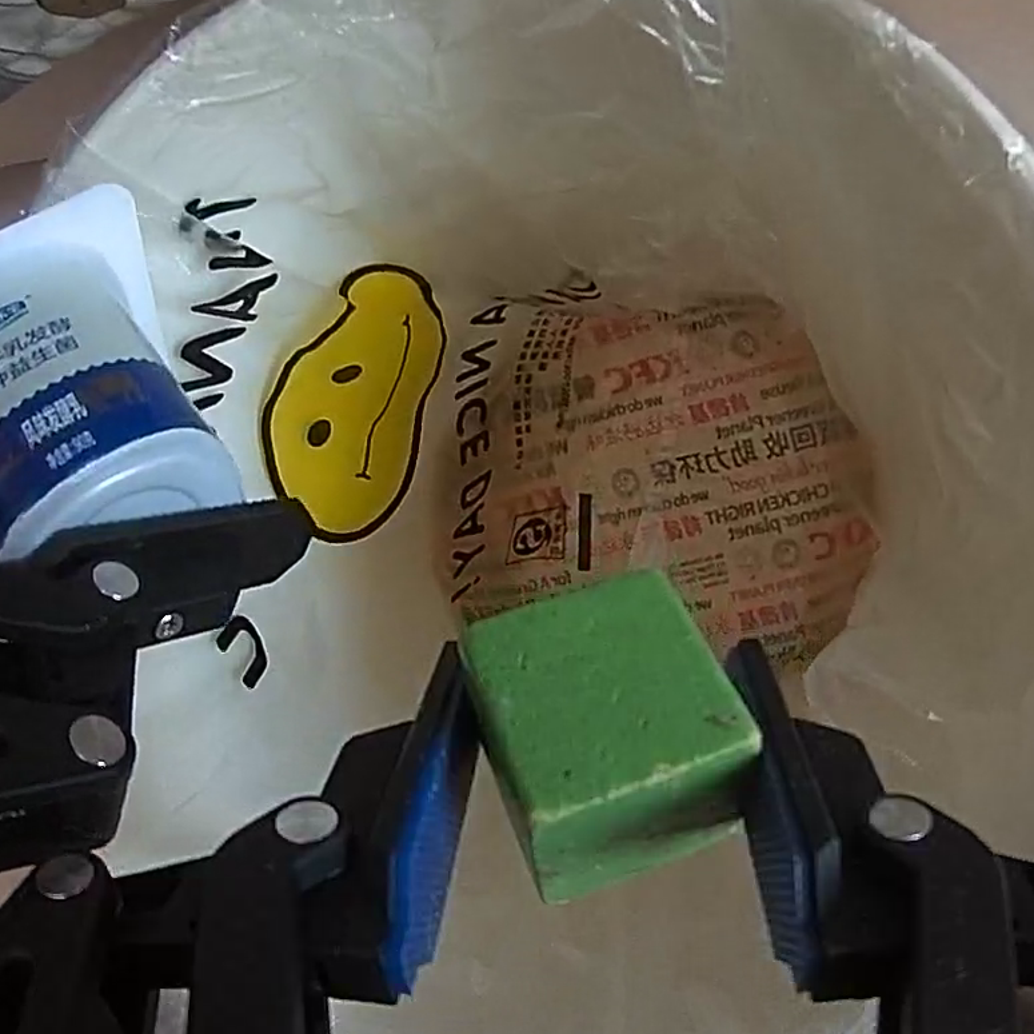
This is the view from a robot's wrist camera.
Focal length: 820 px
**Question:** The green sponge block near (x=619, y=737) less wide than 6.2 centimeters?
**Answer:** Yes.

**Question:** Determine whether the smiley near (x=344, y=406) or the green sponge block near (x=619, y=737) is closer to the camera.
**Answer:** The green sponge block.

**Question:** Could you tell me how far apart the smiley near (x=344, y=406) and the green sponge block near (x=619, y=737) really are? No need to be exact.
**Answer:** About 23 centimeters.

